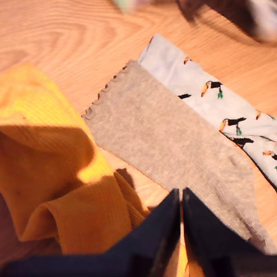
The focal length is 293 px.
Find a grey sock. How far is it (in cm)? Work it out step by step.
Location: (166, 150)
Endpoints: (101, 89), (264, 228)
Size in the image = sqrt((264 - 101)^2 + (228 - 89)^2) = 214 px
True size: about 20.5 cm
Depth = focal length * true size / size in the image = 293 * 20.5 / 214 = 28.1 cm
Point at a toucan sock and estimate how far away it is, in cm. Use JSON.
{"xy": [264, 143], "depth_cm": 30.9}
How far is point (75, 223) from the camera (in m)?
0.199
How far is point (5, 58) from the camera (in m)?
0.260
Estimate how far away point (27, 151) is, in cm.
22.1
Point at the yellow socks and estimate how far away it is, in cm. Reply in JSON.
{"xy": [43, 162], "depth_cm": 22.1}
